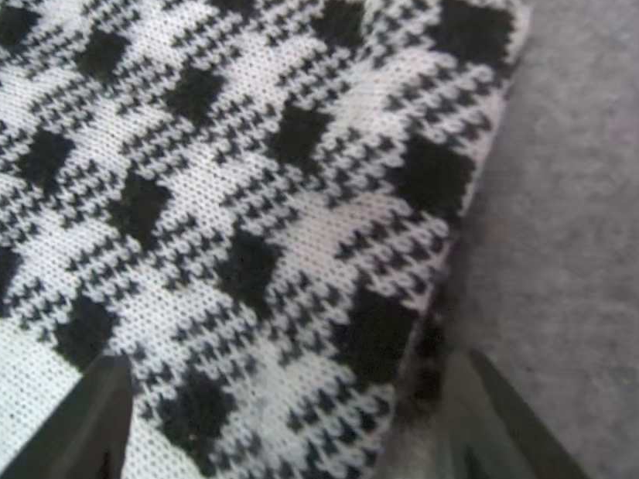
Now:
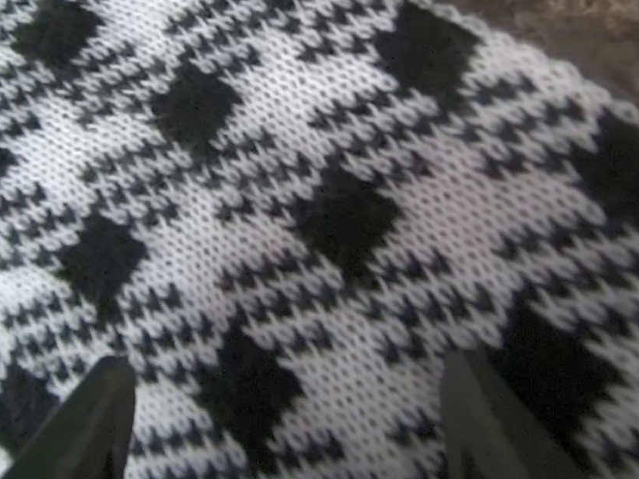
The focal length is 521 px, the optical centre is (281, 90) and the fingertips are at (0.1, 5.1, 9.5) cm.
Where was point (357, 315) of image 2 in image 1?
[201, 143]
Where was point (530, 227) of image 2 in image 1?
[292, 66]
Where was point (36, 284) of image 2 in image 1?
[2, 185]
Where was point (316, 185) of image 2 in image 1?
[177, 80]
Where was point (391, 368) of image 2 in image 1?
[221, 167]
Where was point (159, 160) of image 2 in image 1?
[80, 89]
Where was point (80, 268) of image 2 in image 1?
[31, 167]
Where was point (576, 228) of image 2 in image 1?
[314, 57]
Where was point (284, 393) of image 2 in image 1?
[161, 199]
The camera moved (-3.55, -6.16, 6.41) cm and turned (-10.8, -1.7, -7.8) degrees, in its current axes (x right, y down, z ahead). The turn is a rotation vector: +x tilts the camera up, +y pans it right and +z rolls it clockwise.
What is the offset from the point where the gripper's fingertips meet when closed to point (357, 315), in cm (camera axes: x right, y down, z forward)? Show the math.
In image 1: (201, 143)
Lens distortion: small
Corrected for the turn = (201, 143) rotated by (10.8, 1.7, 7.8) degrees = (217, 34)
Parallax in y = 34 - 315 = -281 px
Pixels from centre = 34 - 90 = -56 px
Depth = (focal length * move down - pixels from centre * move ahead) / parallax = (521 * (-6.16) - (-56) * 6.41) / (-281) = (-3209.36 - (-358.96)) / (-281) = -2850.4 / (-281) = 10.1 cm
Right of the camera ≈ 1.5 cm
Down from the camera ≈ 4.1 cm
From the fingertips = (right, down, depth) - fingertips = (1.5, 4.1, 10.1) - (0.1, 5.1, 9.5) = (1.4, -1.0, 0.6) cm
If I closed now, would that point be between the fingertips? maybe
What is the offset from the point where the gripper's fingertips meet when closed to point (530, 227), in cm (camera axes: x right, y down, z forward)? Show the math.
In image 1: (292, 66)
Lens distortion: small
Corrected for the turn = (292, 66) rotated by (10.8, 1.7, 7.8) degrees = (318, -31)
Parallax in y = -31 - 227 = -258 px
Pixels from centre = -31 - 90 = -121 px
Depth = (focal length * move down - pixels from centre * move ahead) / parallax = (521 * (-6.16) - (-121) * 6.41) / (-258) = (-3209.36 - (-775.61)) / (-258) = -2433.75 / (-258) = 9.4 cm
Right of the camera ≈ 4.5 cm
Down from the camera ≈ 2.3 cm
From the fingertips = (right, down, depth) - fingertips = (4.5, 2.3, 9.4) - (0.1, 5.1, 9.5) = (4.4, -2.8, -0.1) cm
If I closed now, would that point be between the fingertips? no
